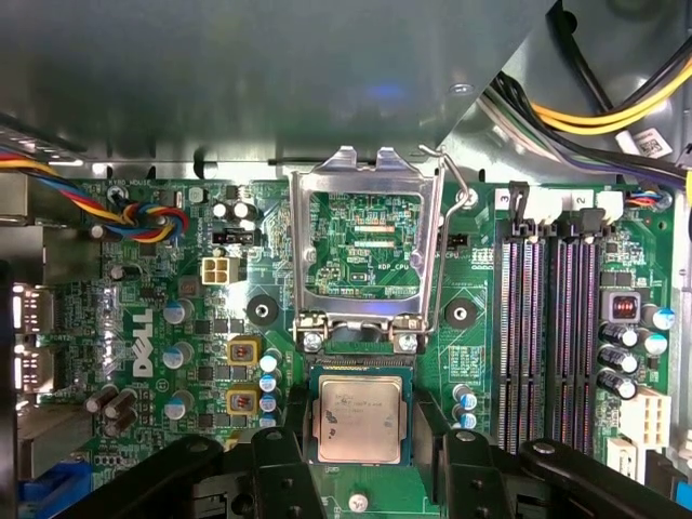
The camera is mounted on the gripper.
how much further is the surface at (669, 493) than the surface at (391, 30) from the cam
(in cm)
7.7
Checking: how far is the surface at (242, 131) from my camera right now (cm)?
12.8
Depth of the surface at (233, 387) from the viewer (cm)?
16.0
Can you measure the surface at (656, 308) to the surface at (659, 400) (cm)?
3.3
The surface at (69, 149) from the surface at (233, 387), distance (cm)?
10.5
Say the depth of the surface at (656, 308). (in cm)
15.4
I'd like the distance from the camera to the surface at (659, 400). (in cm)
15.2
